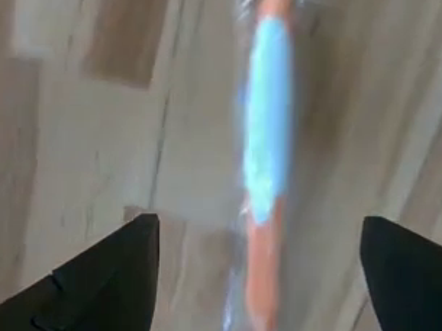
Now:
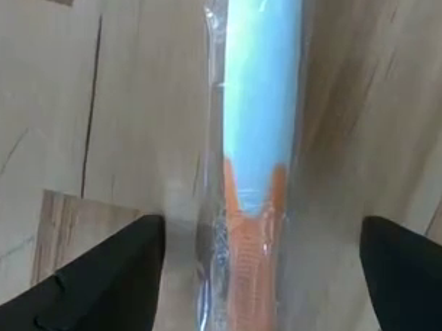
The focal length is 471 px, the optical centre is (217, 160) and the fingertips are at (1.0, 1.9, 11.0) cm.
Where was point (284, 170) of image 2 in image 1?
[282, 195]
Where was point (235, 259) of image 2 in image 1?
[251, 255]
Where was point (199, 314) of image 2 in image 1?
[227, 293]
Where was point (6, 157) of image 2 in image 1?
[101, 185]
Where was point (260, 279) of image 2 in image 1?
[267, 270]
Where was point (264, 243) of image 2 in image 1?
[269, 245]
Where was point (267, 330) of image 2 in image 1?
[273, 308]
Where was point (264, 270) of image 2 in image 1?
[270, 264]
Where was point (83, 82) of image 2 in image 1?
[153, 137]
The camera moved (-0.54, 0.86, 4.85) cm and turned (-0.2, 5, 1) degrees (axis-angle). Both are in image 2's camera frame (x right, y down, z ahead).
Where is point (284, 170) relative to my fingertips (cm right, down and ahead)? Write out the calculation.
Match in image 1: (282, 195)
Lens distortion: small
Without the rotation = (282, 195) rotated by (0.2, -5, -1) degrees = (241, 192)
Parallax in x = 241 − 284 = -43 px
Pixels from centre = 241 − 217 = 24 px
Depth = (focal length × move right − pixels from centre × move ahead) / parallax = (471 × (-0.54) − 24 × 4.85) / (-43) = (-254.34 − 116.4) / (-43) = -370.74 / (-43) = 8.6 cm
Right of the camera = (x − centre x) × depth / focal length = (284 − 217) × 8.6 / 471 = 1.2 cm
Down from the camera = (y − centre y) × depth / focal length = (170 − 160) × 8.6 / 471 = 0.2 cm
From the fingertips = (right, down, depth) − fingertips = (1.2, 0.2, 8.6) − (1.0, 1.9, 11.0) = (0.2, -1.7, -2.4) cm
Would the fingertips close on that exact spot? no
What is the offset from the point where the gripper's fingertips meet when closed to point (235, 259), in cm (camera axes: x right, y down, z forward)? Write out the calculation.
Match in image 1: (251, 255)
Lens distortion: small
Without the rotation = (251, 255) rotated by (0.2, -5, -1) degrees = (211, 253)
Parallax in x = 211 − 235 = -24 px
Pixels from centre = 211 − 217 = -6 px
Depth = (focal length × move right − pixels from centre × move ahead) / parallax = (471 × (-0.54) − (-6) × 4.85) / (-24) = (-254.34 − (-29.1)) / (-24) = -225.24 / (-24) = 9.4 cm
Right of the camera = (x − centre x) × depth / focal length = (235 − 217) × 9.4 / 471 = 0.4 cm
Down from the camera = (y − centre y) × depth / focal length = (259 − 160) × 9.4 / 471 = 2.0 cm
From the fingertips = (right, down, depth) − fingertips = (0.4, 2.0, 9.4) − (1.0, 1.9, 11.0) = (-0.6, 0.1, -1.6) cm
Would the fingertips close on that exact spot? yes
